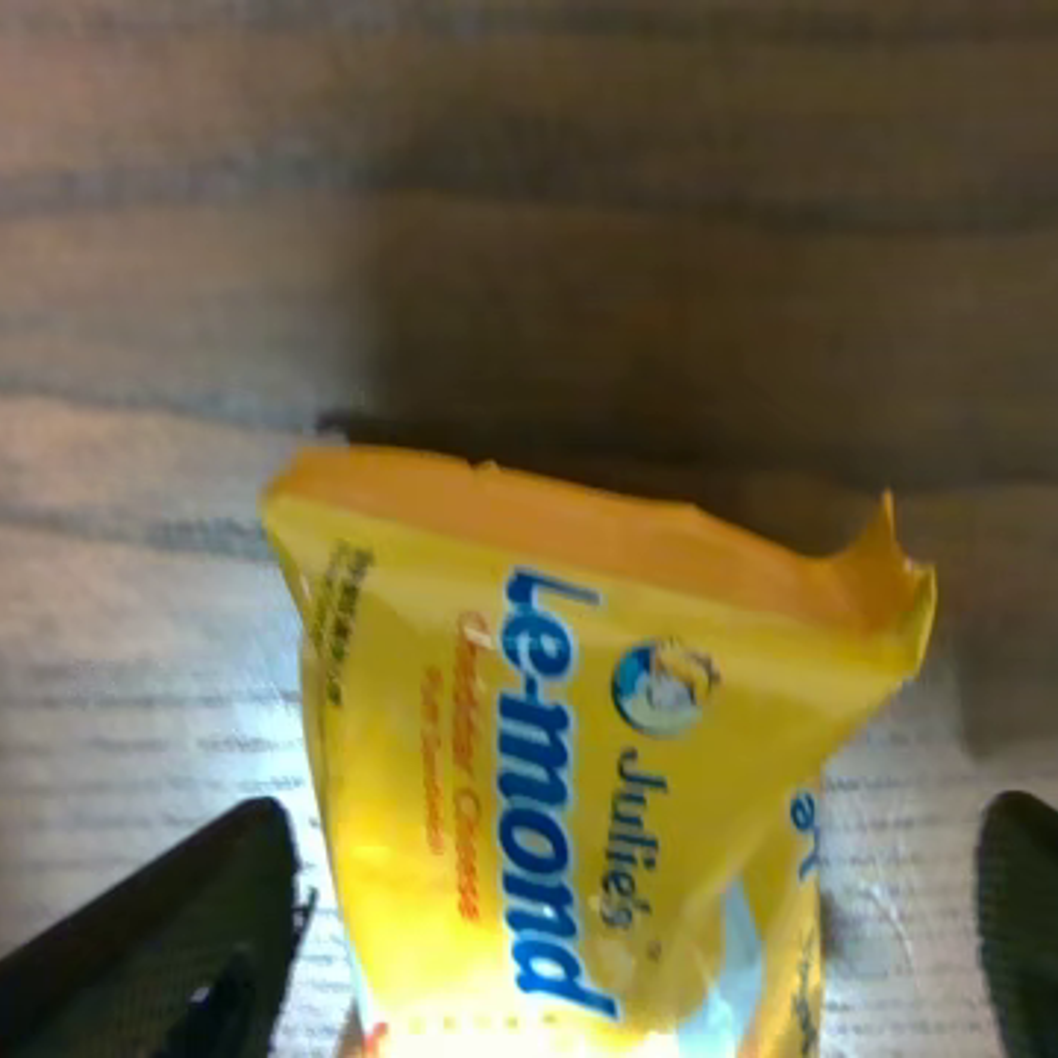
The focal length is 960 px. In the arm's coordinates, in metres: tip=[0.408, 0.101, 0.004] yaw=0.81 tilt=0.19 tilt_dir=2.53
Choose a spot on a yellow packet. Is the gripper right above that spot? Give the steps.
Yellow packet: at (595, 671)
Where the gripper would land: (620, 874)
Error right in the image ≈ -0.002 m
Error up in the image ≈ 0.026 m
Image right, in the arm's axes = (cos(yaw), sin(yaw)) = (cos(0.81), sin(0.81)) = (0.689, 0.724)
Image up, in the arm's axes = (-sin(yaw), cos(yaw)) = (-0.724, 0.689)
Move = error right × image right + error up × image up = -0.002 × (0.689, 0.724) + 0.026 × (-0.724, 0.689) = (-0.020, 0.016) m
New position = tip + move = (0.408, 0.101) + (-0.020, 0.016) = (0.388, 0.117) m
Length of the move = √((-0.020)² + 0.016²) = 0.026 m
Lined up (within 0.02 m)? 0.026 ≥ 0.02, so no
